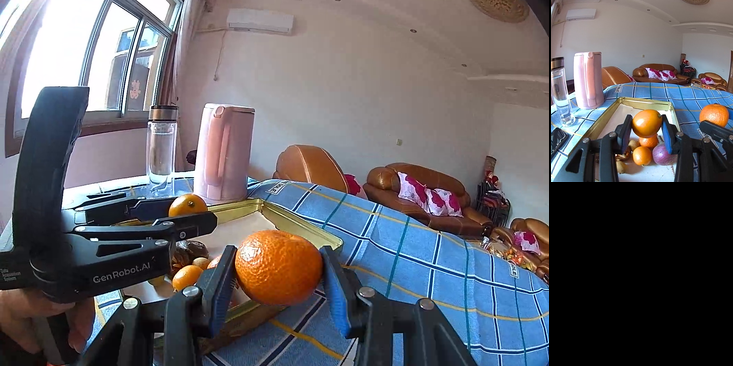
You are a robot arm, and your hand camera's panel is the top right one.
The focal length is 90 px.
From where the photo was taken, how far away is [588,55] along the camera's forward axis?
232 mm

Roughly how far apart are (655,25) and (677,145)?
3680mm

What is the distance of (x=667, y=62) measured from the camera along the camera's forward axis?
3668mm

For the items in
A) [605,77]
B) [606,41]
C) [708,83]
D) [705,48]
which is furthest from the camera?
[705,48]

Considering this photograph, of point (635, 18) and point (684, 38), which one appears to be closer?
point (635, 18)

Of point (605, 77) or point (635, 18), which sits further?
point (635, 18)

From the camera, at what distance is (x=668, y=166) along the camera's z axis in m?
0.11

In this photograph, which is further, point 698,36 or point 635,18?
point 698,36

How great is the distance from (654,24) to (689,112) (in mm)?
3511

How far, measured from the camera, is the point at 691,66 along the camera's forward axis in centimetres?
373.1

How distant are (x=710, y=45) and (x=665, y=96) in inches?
175.67

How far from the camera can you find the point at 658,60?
3.35m

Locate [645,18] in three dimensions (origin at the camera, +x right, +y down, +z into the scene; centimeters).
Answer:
(9.3, -250.4, 242.6)

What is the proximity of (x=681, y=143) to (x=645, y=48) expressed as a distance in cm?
315.8

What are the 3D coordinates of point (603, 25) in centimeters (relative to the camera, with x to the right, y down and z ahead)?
(-105.1, -176.0, 179.2)

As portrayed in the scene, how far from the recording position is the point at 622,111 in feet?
1.02

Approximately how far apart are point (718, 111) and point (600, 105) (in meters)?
0.40

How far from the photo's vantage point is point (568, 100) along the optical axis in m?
0.23

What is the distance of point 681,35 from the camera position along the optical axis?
379.1 cm

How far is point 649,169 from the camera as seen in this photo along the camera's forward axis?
0.12 metres

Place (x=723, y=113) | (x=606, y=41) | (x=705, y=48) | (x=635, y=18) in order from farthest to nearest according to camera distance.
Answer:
(x=705, y=48) > (x=635, y=18) > (x=606, y=41) > (x=723, y=113)

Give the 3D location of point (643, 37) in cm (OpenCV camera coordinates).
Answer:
(4.5, -179.5, 266.1)

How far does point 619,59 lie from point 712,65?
12.608 feet
